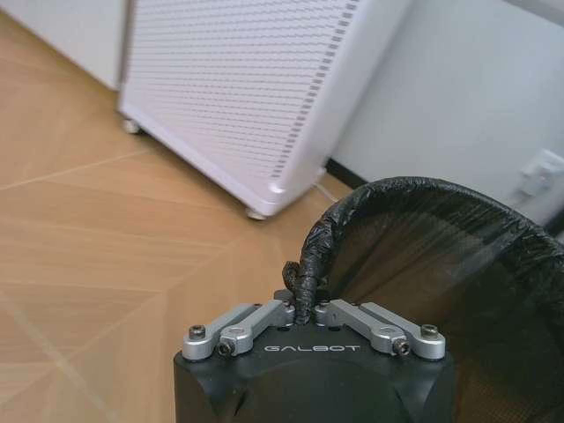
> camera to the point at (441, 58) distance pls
985 mm
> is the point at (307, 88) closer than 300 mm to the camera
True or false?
false
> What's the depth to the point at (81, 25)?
927 mm
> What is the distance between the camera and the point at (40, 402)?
466 mm
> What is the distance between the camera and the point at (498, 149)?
1001 mm
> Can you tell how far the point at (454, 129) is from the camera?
1038 mm
